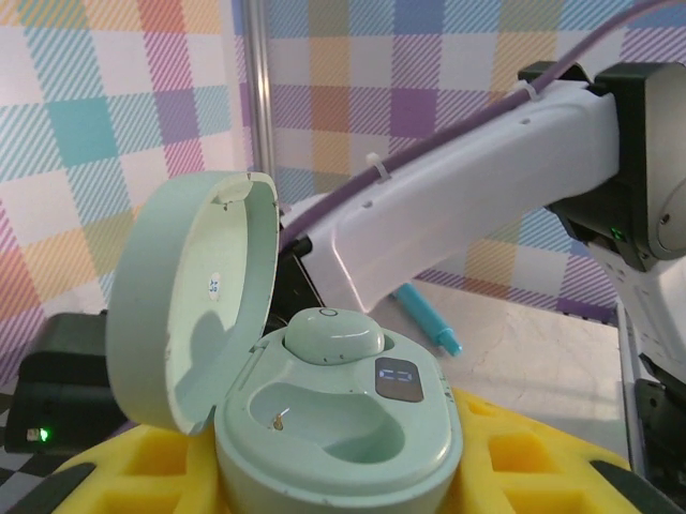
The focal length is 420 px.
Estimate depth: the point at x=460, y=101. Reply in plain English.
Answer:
It's roughly 731mm from the lens.
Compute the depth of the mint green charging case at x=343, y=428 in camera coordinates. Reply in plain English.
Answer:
Somewhere near 65mm.
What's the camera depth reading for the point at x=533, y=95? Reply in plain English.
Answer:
Estimated at 230mm.
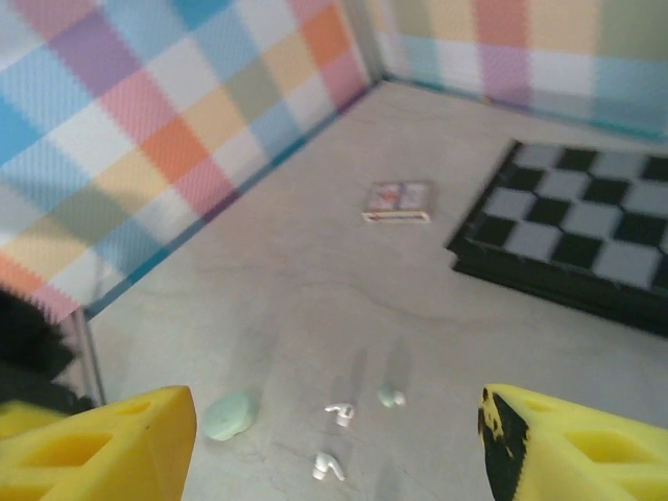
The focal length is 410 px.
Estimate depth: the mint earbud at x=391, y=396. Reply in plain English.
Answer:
It's roughly 395mm from the lens.
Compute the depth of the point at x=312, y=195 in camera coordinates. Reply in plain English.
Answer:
Somewhere near 664mm.
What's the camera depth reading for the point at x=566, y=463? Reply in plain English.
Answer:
Estimated at 60mm.
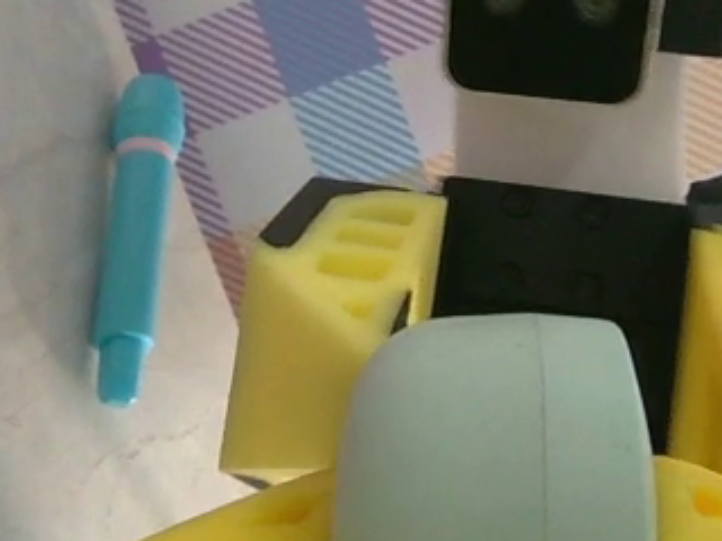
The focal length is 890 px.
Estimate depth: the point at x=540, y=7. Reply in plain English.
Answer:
It's roughly 167mm from the lens.
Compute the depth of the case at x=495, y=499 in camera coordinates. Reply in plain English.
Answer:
Somewhere near 66mm.
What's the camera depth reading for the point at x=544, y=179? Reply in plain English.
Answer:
Estimated at 187mm.
